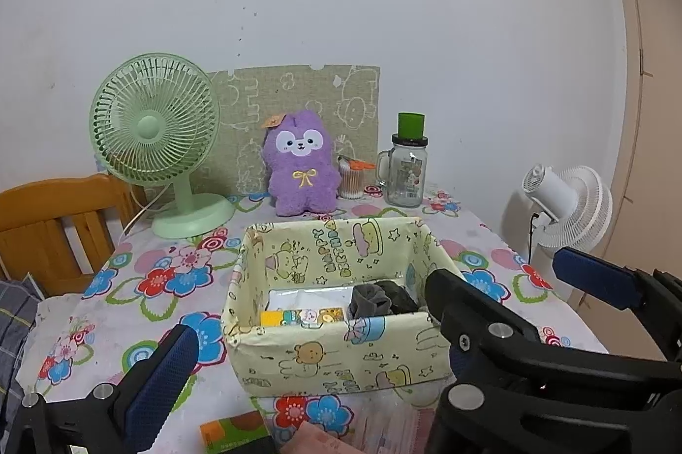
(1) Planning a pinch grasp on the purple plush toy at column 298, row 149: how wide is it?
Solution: ~116 mm
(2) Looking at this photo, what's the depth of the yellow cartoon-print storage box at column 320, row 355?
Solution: ~204 mm
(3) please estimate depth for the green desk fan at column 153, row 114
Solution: ~358 mm
